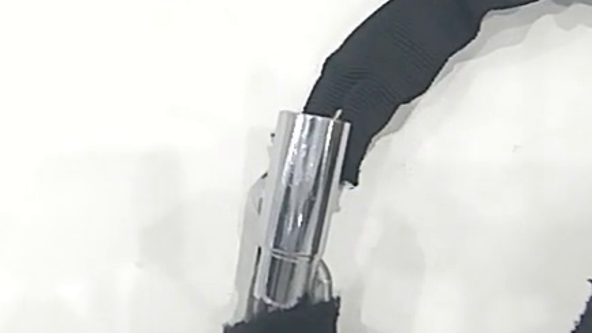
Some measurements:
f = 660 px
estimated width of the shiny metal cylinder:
2 centimetres.
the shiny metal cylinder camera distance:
17 centimetres.
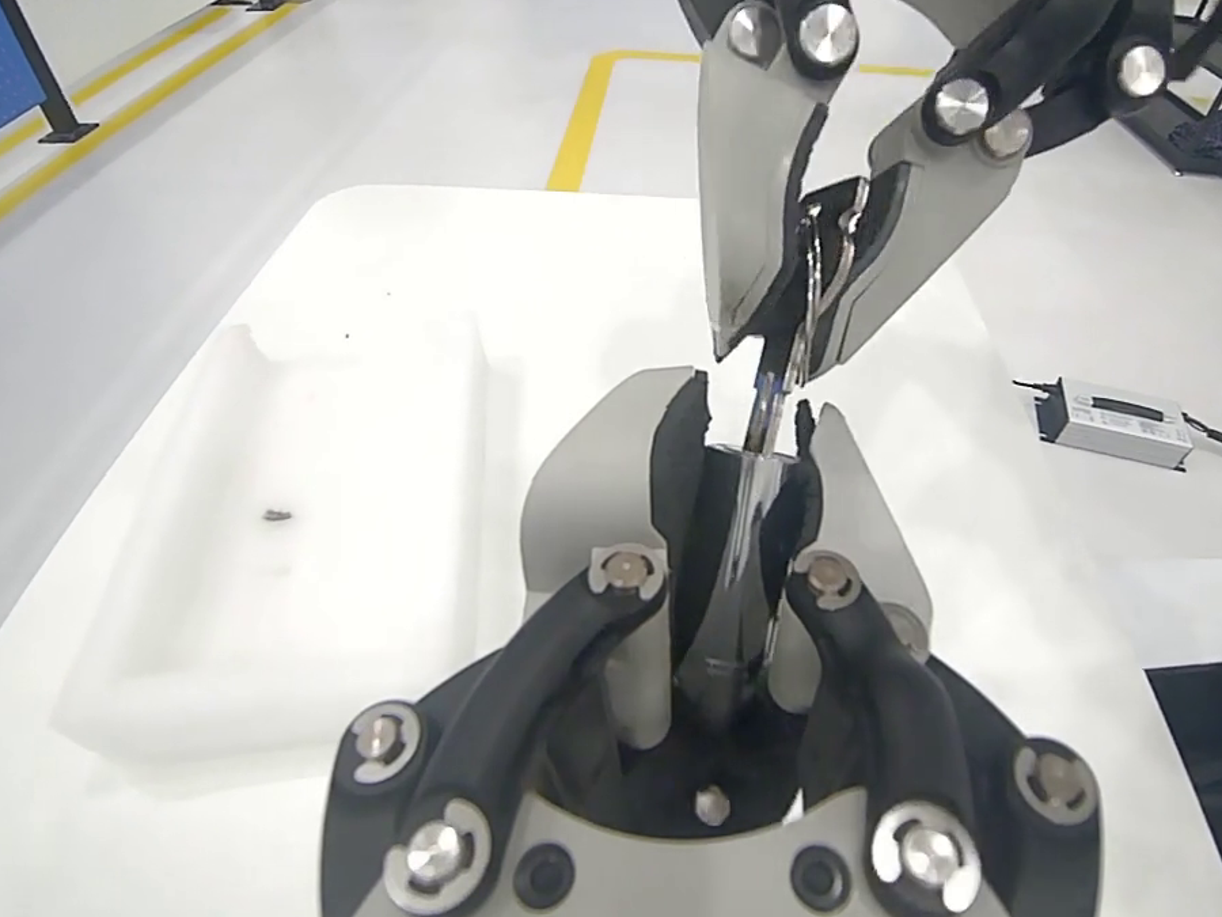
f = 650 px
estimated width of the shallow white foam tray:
17 centimetres.
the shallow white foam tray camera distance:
31 centimetres.
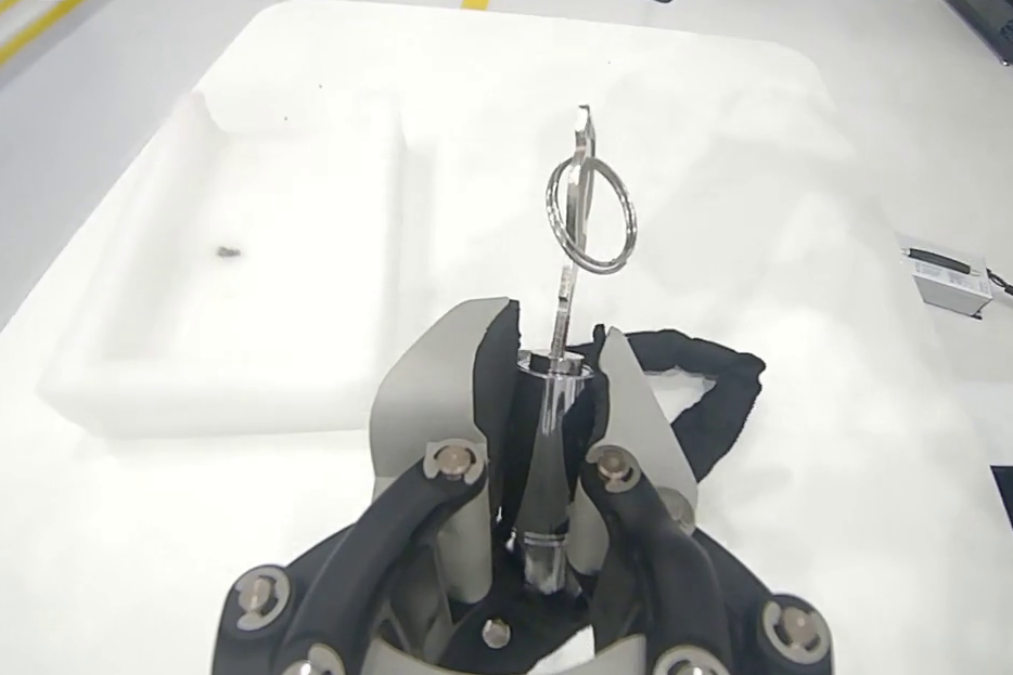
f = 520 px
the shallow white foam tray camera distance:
31 centimetres.
